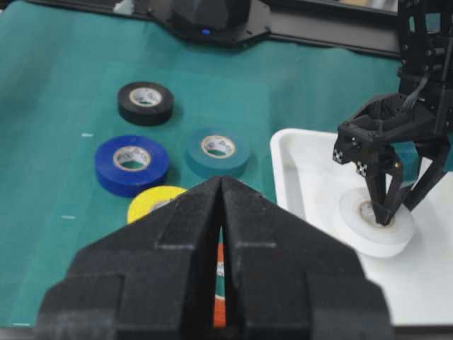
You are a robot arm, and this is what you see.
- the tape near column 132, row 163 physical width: 2.8 in
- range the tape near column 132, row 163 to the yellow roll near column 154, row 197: 3.1 in
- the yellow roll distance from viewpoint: 16.7 in
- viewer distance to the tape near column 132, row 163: 19.2 in
